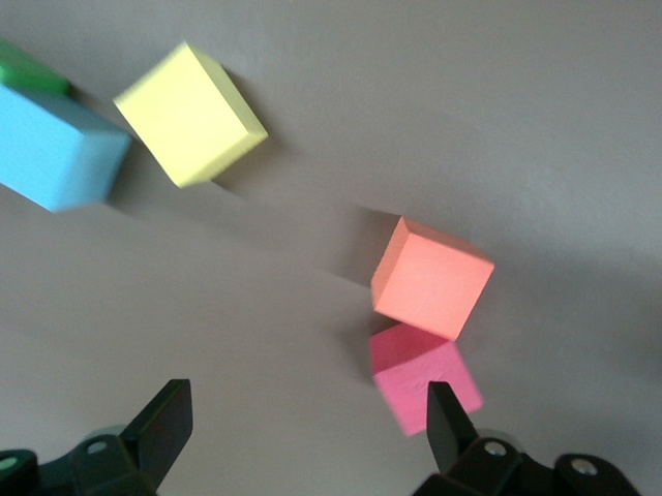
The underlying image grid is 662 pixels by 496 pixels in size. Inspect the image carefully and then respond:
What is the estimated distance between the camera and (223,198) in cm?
32.1

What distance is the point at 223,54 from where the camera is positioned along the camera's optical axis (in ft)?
0.956

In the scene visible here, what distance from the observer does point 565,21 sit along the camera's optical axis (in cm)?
27.6

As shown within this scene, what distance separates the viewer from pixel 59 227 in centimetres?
33.4

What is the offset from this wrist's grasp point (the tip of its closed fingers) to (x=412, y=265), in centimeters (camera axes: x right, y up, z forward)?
(6.2, 5.4, 10.2)

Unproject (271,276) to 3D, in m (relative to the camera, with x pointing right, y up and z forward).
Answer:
(-0.053, -0.020, 0.337)

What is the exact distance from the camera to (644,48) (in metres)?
0.278

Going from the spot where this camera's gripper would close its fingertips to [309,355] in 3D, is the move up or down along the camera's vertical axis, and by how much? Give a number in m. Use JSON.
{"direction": "down", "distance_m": 0.030}

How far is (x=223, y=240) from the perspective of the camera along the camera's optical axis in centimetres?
33.0

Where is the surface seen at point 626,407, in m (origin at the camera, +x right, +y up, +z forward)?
(0.261, -0.139, 0.355)

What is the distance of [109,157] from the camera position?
29.8 cm

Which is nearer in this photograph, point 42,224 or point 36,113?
point 36,113

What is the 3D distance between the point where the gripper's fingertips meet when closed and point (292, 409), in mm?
226

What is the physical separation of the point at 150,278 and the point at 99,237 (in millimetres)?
53

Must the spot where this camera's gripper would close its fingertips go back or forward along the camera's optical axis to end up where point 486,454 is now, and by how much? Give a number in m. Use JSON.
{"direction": "back", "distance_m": 0.063}

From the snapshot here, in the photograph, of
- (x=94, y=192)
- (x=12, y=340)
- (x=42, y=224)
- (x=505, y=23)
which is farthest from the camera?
(x=12, y=340)

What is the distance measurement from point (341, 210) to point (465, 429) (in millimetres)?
222

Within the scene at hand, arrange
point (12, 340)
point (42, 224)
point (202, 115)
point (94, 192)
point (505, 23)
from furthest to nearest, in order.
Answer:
point (12, 340), point (42, 224), point (94, 192), point (505, 23), point (202, 115)

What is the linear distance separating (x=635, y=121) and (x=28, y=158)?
42.1 cm

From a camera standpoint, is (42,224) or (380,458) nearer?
(42,224)

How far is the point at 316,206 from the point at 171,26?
167mm

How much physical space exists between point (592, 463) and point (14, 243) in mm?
418

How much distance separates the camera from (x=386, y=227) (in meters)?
0.321

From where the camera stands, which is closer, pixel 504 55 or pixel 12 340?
pixel 504 55

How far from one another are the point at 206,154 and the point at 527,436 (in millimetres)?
367

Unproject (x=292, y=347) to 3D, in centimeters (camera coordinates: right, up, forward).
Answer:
(-3.7, -8.4, 35.4)

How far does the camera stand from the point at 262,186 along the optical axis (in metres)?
0.317
